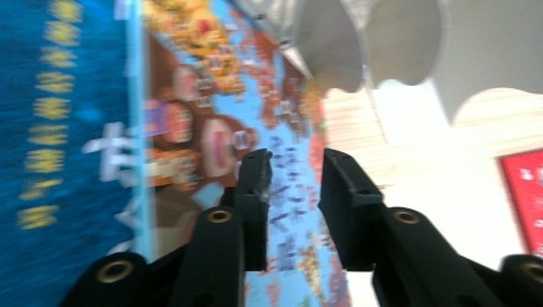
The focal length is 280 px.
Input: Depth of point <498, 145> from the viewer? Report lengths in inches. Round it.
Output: Depth: 14 in.
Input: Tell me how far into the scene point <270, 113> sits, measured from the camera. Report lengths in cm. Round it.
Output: 21 cm or so.
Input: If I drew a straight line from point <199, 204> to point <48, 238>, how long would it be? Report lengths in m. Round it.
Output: Looks like 0.05 m.
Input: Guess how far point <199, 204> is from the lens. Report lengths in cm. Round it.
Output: About 12 cm from the camera.
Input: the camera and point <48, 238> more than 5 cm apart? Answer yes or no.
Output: Yes.
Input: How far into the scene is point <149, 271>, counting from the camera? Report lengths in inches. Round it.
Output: Looks like 2 in.
